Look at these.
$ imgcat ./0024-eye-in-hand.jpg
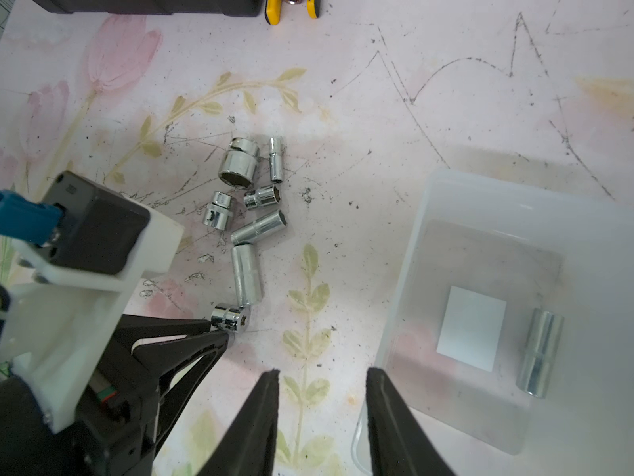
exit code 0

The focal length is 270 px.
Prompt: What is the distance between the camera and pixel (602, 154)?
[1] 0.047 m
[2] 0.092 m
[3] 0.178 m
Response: [3]

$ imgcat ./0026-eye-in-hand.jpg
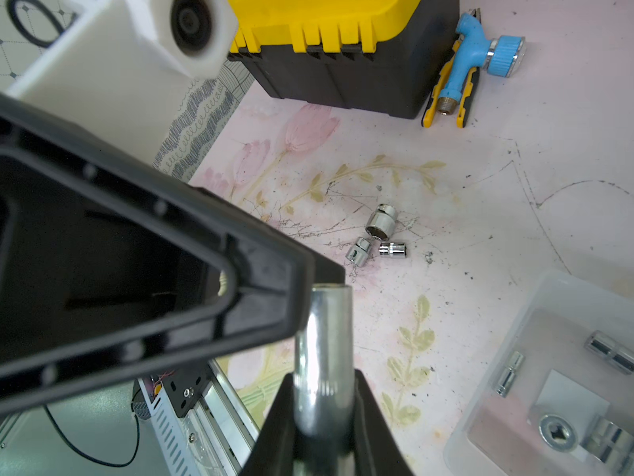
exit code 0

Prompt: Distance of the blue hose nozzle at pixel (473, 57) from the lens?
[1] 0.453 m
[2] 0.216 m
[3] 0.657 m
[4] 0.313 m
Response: [4]

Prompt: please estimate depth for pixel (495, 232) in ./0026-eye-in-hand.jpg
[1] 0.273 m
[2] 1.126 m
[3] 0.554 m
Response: [1]

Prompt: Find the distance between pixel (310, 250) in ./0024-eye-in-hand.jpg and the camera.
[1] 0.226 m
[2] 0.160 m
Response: [1]

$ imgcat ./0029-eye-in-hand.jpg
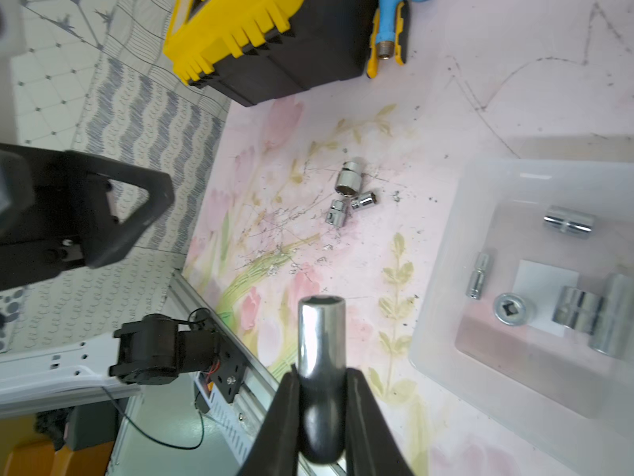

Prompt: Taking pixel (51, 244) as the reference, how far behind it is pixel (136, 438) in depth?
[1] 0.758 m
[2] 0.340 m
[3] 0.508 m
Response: [3]

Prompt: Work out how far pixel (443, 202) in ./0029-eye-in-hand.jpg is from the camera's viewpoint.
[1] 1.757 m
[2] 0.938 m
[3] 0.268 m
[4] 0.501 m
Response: [3]

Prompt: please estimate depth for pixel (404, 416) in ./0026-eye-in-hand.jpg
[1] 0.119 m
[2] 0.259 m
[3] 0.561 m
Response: [2]

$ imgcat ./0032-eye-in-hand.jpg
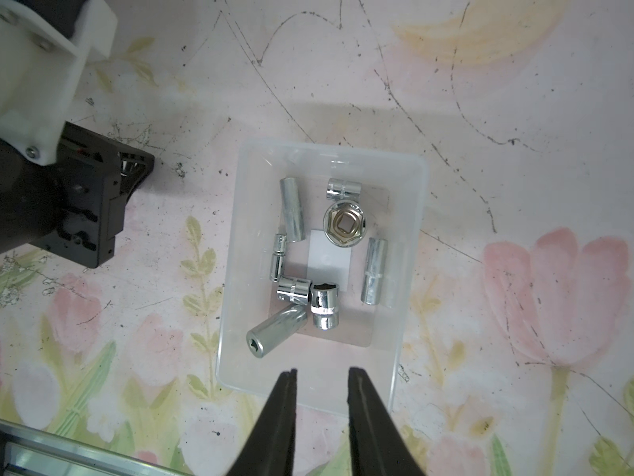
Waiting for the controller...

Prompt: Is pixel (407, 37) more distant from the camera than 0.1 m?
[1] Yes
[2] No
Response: [1]

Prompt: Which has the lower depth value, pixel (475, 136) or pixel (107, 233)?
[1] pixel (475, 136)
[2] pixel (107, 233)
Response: [2]

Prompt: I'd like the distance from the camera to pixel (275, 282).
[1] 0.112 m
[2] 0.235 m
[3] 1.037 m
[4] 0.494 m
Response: [2]

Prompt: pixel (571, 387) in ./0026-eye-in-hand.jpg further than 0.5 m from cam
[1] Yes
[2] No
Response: [2]

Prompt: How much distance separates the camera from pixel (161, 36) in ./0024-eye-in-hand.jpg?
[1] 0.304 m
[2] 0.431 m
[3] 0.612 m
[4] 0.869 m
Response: [1]

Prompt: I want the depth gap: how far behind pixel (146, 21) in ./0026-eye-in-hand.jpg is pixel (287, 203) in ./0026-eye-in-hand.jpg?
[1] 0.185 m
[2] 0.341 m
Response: [2]

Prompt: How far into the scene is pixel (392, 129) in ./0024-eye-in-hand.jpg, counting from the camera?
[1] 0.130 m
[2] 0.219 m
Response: [2]

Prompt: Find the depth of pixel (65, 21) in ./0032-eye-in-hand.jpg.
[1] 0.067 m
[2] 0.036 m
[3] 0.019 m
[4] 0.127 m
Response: [4]

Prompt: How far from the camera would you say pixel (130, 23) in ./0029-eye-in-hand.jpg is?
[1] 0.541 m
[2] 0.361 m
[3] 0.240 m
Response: [1]

